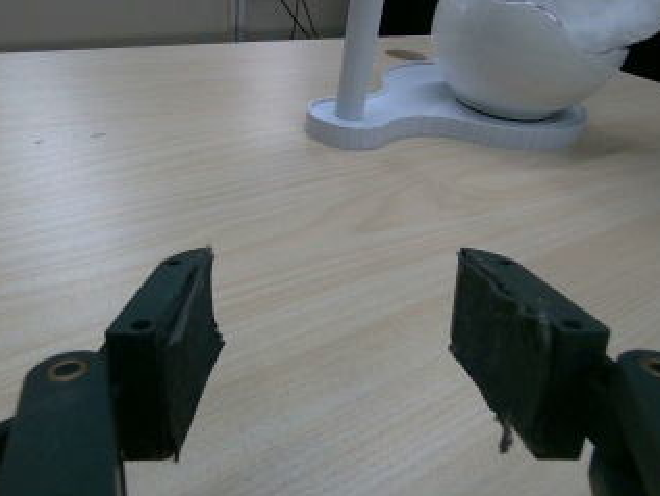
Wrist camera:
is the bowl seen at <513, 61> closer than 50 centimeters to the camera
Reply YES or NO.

YES.

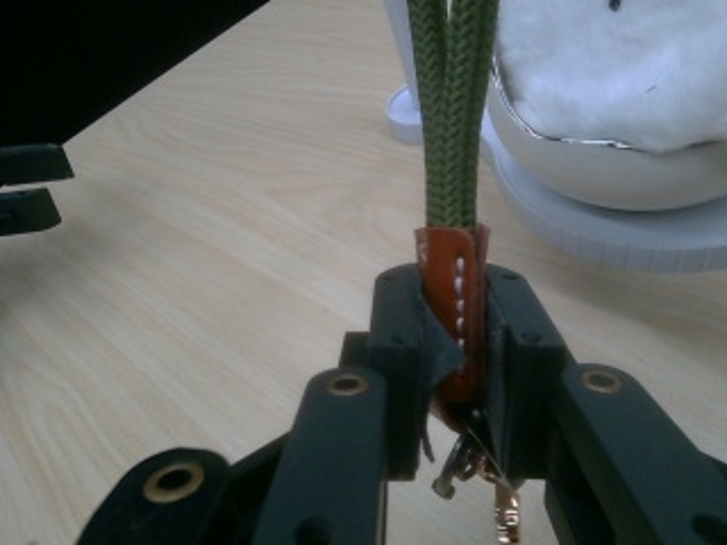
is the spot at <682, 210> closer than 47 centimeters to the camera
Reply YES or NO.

YES.

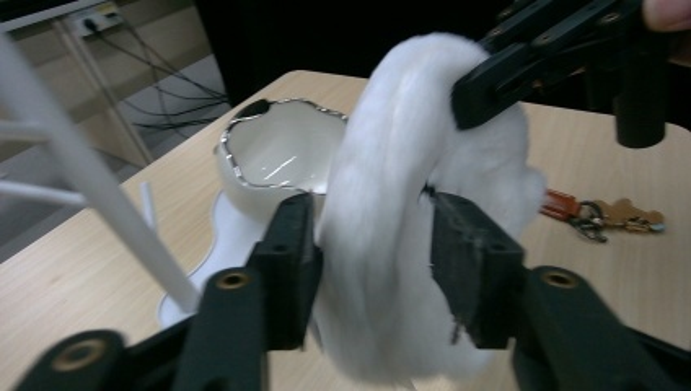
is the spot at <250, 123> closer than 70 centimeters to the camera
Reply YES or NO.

YES.

